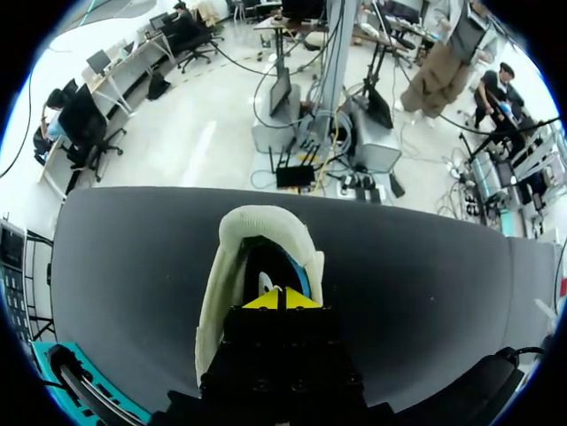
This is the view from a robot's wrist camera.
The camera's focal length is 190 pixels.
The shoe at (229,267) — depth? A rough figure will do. Approx. 4 in
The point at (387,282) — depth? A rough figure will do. Approx. 7 in
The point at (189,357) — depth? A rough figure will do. Approx. 6 in
